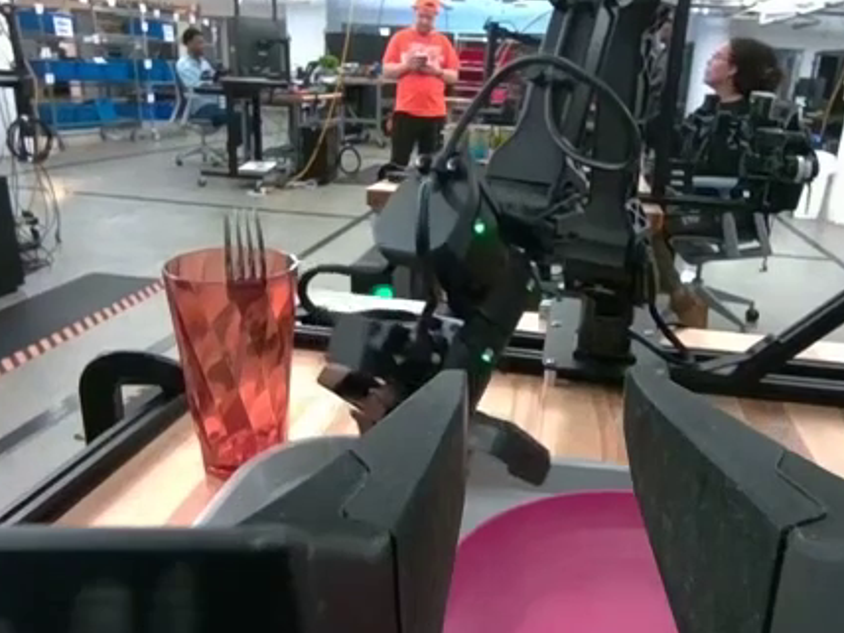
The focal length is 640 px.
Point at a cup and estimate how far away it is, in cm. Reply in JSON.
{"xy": [229, 314], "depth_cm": 43.5}
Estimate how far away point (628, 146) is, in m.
0.51
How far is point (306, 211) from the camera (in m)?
4.61
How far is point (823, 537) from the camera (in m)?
0.06
